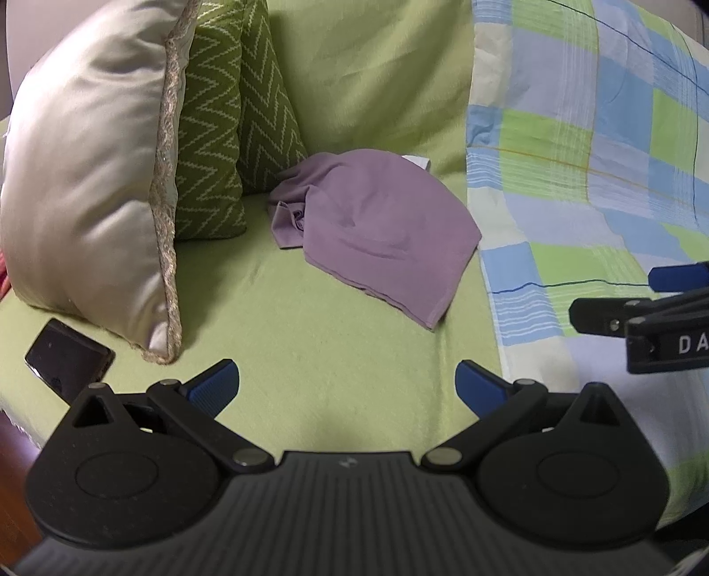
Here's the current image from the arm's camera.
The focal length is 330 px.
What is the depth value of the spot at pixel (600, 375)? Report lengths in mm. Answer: 203 mm
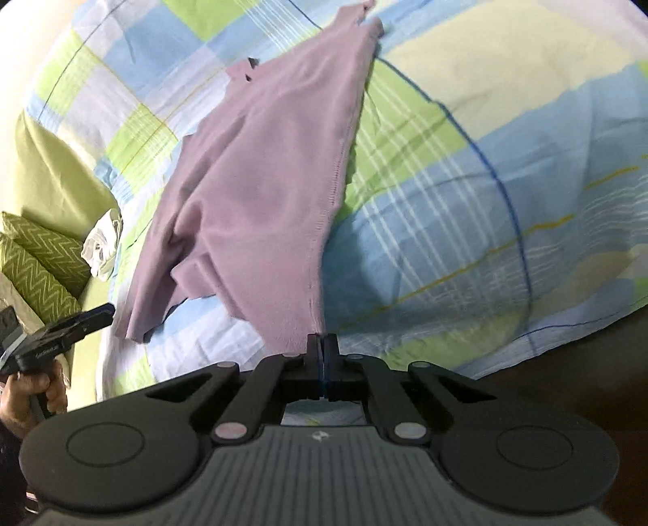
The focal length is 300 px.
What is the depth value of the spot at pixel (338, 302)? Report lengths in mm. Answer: 172 mm
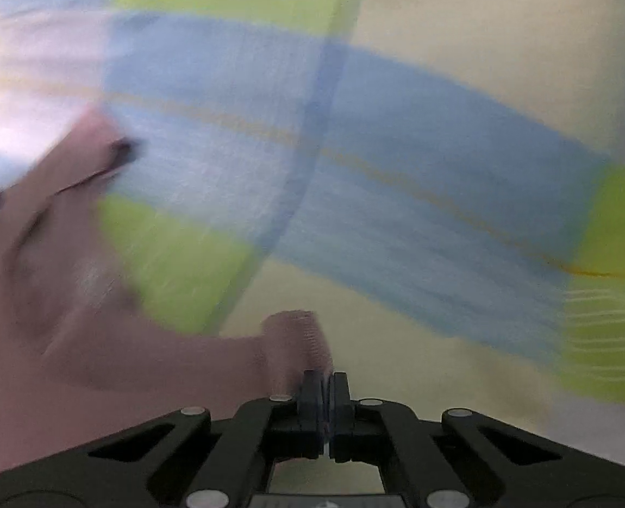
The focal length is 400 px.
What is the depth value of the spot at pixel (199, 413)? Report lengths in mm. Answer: 83 mm
